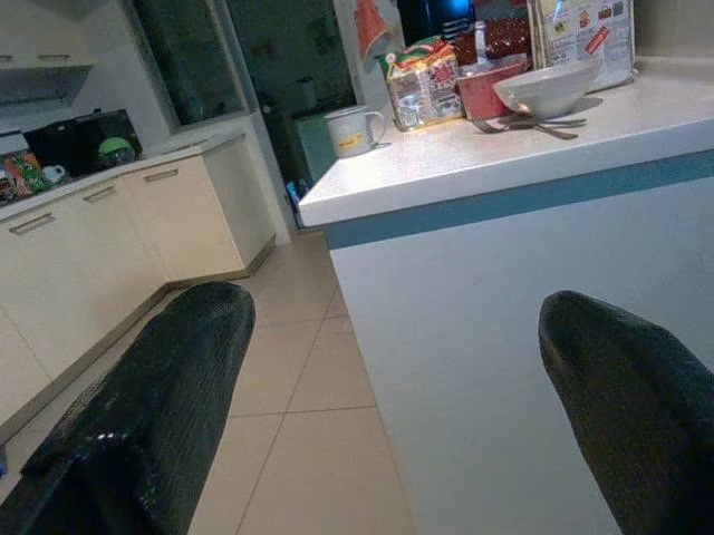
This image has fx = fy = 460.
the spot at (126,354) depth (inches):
2.7
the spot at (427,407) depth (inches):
29.1
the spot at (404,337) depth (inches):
26.8
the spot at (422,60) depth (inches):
35.5
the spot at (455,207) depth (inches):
22.6
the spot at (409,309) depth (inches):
25.8
